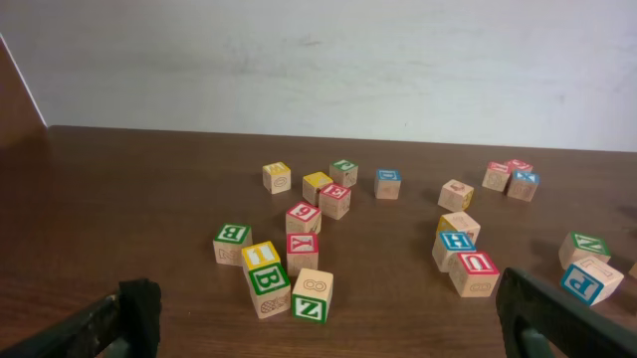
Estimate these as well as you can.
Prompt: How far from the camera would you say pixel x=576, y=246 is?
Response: Its depth is about 0.328 metres.

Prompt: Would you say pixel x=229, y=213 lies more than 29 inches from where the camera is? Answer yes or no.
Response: No

